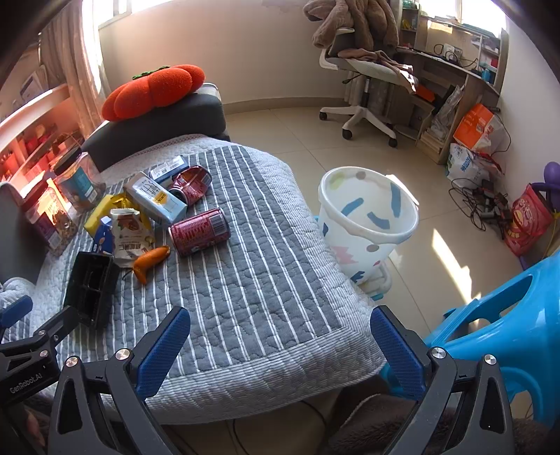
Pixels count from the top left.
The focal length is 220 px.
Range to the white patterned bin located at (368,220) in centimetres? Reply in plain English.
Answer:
Approximately 47.5cm.
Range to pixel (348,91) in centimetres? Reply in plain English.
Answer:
Approximately 141.4cm.
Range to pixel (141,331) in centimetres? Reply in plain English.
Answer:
Approximately 23.6cm.
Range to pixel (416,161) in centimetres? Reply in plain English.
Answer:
Approximately 105.8cm.
